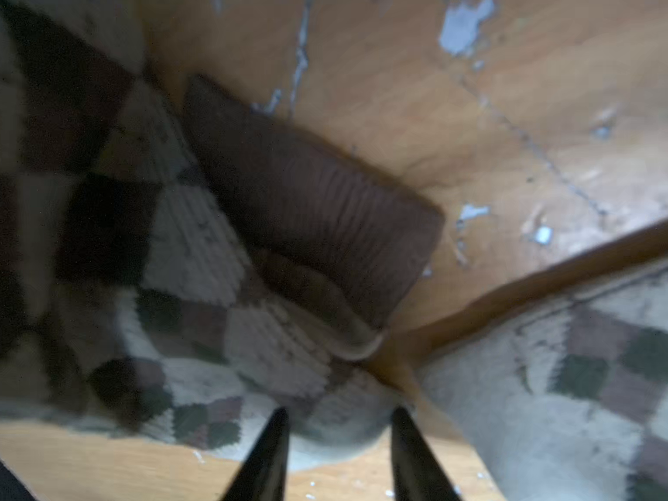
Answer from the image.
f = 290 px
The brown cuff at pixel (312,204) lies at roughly 0.070 metres from the camera.
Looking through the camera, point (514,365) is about 0.066 metres away.
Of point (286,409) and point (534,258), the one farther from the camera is point (286,409).
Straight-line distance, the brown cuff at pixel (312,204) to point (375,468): 0.095 metres.
